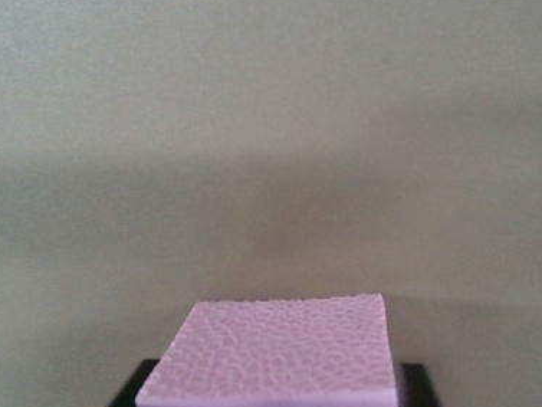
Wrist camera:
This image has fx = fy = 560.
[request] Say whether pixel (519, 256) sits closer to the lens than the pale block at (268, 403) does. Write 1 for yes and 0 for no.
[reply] 0
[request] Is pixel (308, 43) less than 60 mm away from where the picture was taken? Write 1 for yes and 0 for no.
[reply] 0
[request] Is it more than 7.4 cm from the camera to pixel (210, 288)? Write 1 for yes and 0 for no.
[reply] 1
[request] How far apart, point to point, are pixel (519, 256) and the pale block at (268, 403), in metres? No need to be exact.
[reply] Around 0.09 m
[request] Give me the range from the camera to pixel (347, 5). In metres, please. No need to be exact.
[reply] Around 0.14 m
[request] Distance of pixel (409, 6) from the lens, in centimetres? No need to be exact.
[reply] Around 14 cm
